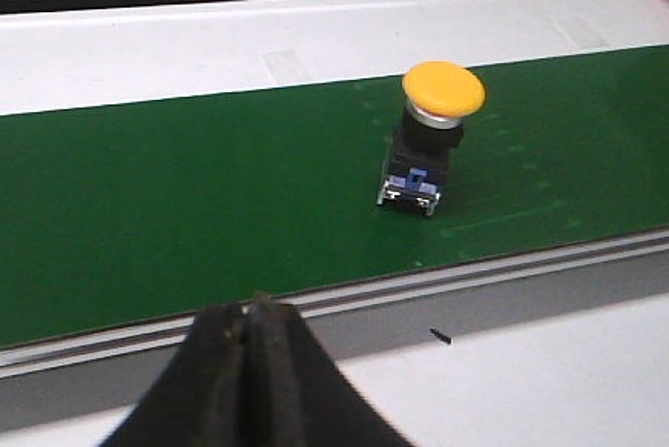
The span of the yellow button near <444, 88> from edge to edge is 0.038 metres.
The yellow button near <444, 88> is at a depth of 0.355 metres.
